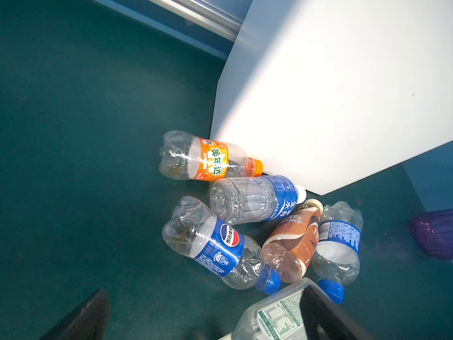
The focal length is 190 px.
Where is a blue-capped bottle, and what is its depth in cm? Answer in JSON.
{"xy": [197, 235], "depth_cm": 19.8}
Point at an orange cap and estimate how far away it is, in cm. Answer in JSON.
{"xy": [258, 169], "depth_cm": 28.6}
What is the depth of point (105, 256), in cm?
21.0
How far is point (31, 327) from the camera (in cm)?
16.9
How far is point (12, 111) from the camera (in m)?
0.233
